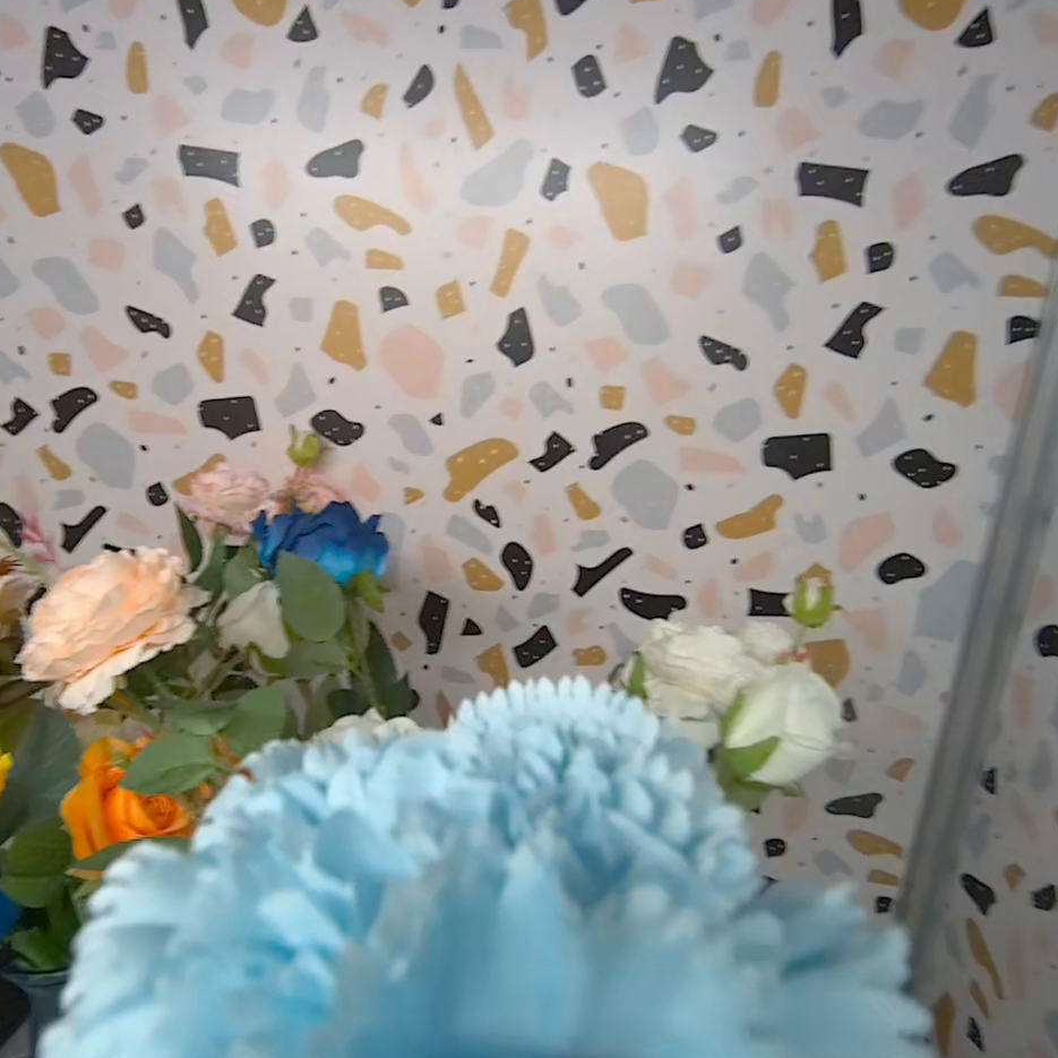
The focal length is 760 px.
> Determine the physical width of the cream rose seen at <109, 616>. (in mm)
Approx. 46 millimeters.
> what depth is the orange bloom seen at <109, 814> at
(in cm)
Approx. 38.1 centimeters.
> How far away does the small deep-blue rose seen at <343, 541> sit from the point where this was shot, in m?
Approx. 0.448 meters.
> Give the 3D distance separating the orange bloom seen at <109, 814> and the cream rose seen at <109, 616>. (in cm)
Approx. 12.3 centimeters.
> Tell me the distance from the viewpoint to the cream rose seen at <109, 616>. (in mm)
Approx. 312 millimeters.
